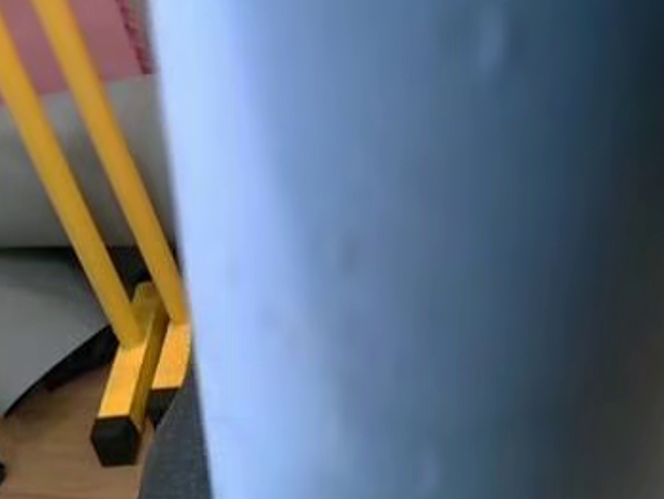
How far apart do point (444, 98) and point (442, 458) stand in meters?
0.02

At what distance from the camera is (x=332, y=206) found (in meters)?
0.06

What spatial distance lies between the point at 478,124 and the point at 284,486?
28mm

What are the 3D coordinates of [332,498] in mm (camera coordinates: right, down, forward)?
(0, 17, 54)

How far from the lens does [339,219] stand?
5.5 centimetres

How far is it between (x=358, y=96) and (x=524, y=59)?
11 millimetres

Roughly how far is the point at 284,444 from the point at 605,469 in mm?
26

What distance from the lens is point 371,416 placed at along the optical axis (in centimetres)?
5.0

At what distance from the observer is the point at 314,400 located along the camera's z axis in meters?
0.05

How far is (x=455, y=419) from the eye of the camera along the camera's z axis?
1.92 inches

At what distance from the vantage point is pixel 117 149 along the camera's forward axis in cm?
89.0

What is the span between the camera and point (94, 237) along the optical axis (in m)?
0.94

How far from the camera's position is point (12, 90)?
80.9cm

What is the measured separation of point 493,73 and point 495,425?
22 mm

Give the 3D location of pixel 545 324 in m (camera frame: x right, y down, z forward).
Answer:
(0.013, 0.004, 0.049)

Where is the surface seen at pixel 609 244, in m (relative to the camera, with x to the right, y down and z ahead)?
(0.018, 0.000, 0.052)

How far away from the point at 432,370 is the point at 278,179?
0.059 ft

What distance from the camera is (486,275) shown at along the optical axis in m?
0.05
